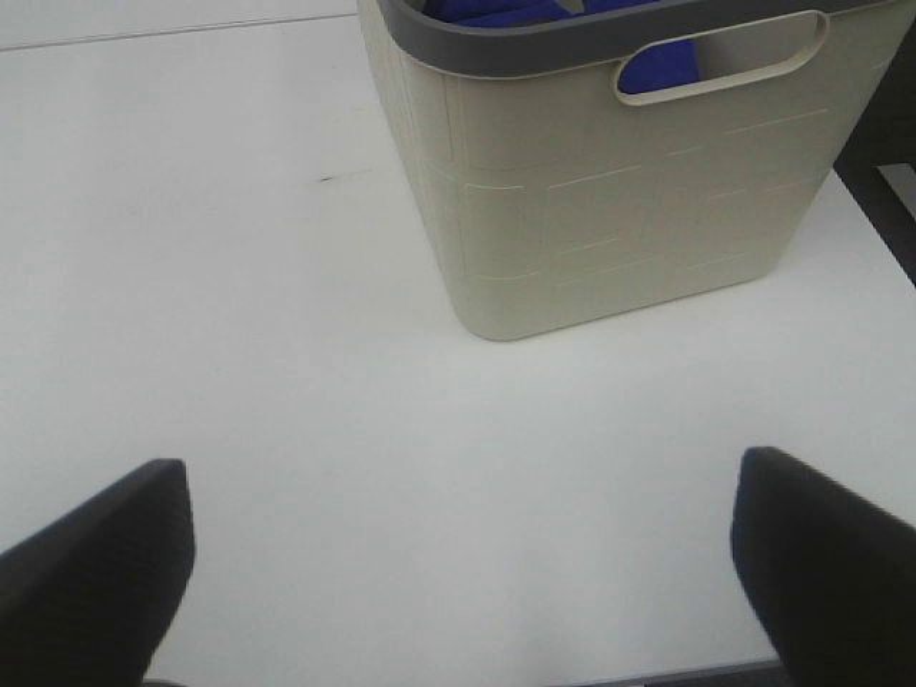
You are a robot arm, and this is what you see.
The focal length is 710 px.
> how much left or right till im lined up with the blue cloth located at (x=666, y=65)
(Unit: centimeters) Roughly is fine.
Approximately 15 cm to the right.
> What is the projected distance from the fingertips to the blue cloth located at (x=666, y=65) along the approach direction? (Unit: centimeters) Roughly is fine.
Something like 40 cm.
> Where is the blue cloth located at (x=666, y=65) vertically relative to where my hand is pointing, in the wrist camera image? (Unit: centimeters) Roughly is fine.
Moving 6 cm up aligns it.
